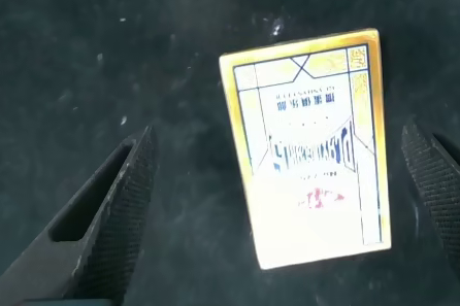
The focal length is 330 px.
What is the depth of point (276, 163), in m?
0.14
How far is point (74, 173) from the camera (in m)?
0.16
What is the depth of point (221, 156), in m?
0.16
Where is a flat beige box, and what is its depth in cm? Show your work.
Location: (314, 145)
Edge pixels: (297, 42), (334, 258)
Size in pixels = sqrt((334 - 297)^2 + (258 - 42)^2) = 219 px
Real size: about 9.7 cm
Distance from the camera = focal length * real size / size in pixels = 330 * 9.7 / 219 = 14.6 cm
